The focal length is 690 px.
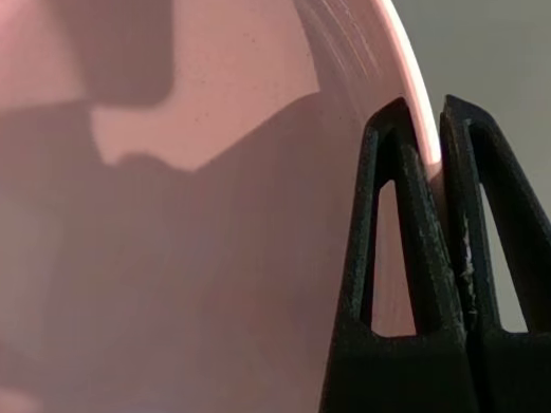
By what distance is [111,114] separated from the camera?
19.5 centimetres

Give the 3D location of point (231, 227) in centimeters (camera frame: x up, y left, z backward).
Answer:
(-0.5, 1.1, -17.9)

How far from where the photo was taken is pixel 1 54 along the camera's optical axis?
20.5 cm

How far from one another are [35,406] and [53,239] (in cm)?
4.6

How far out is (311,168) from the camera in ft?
0.528

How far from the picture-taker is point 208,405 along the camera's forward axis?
181 mm

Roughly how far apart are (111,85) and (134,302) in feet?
0.195

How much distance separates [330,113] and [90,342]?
0.097 m

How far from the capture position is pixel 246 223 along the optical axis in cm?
17.6

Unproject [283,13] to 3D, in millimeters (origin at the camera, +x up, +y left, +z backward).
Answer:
(45, -2, -160)

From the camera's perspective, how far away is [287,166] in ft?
0.546

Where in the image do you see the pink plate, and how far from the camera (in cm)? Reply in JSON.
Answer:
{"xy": [54, 195], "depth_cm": 20.8}

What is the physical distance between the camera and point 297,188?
164 mm

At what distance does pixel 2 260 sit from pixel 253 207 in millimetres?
85

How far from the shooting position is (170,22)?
179 mm
